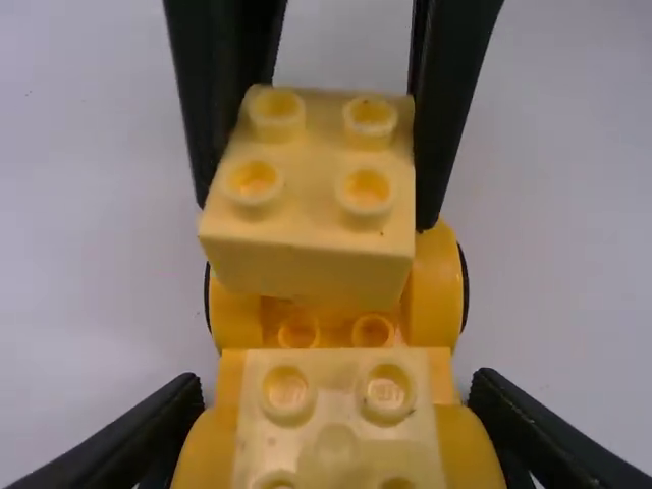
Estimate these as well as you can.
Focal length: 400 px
> Which is nearer the left edge of the frame, the wheels near 439,289 or the loose block near 310,223?
the loose block
> Which direction, right or left as seen by the camera, moves the loose block near 310,223 horizontally farther from the wheels near 439,289?
left
